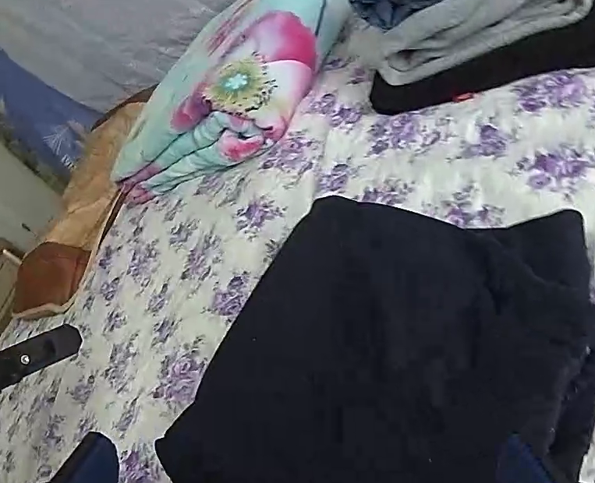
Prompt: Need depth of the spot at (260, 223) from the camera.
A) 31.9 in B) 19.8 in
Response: B

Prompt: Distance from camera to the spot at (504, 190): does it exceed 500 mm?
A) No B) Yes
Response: A

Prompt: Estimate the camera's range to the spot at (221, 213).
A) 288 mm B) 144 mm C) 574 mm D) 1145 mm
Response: C

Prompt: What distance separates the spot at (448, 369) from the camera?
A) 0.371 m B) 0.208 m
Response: B

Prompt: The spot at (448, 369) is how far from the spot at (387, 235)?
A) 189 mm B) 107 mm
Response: B

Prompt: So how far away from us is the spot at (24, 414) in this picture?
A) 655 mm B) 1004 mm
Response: A

